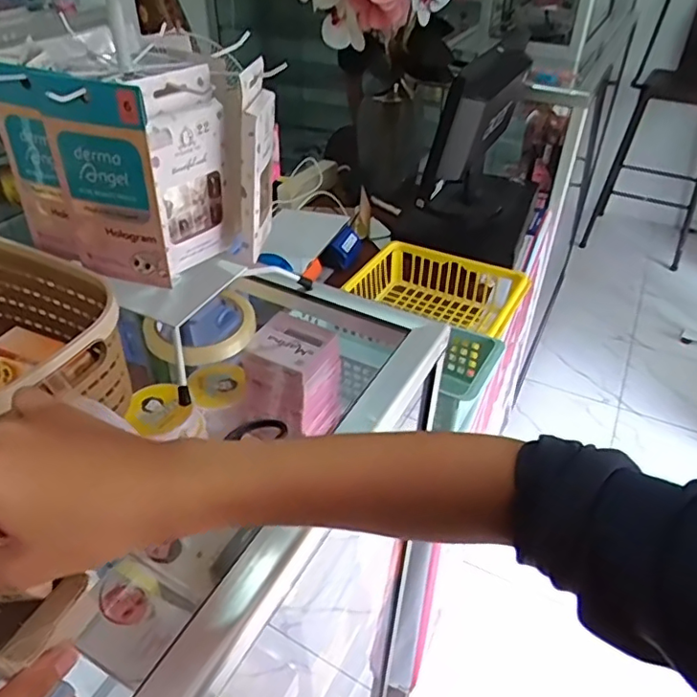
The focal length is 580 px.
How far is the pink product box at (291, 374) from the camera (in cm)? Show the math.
Opposite edges: (290, 314), (290, 435)
Physical span ≈ 13.5 cm
Apparent span = 435 - 314 = 121 px
Depth = focal length * physical span / apparent span = 580 * 13.5 / 121 = 64.7 cm
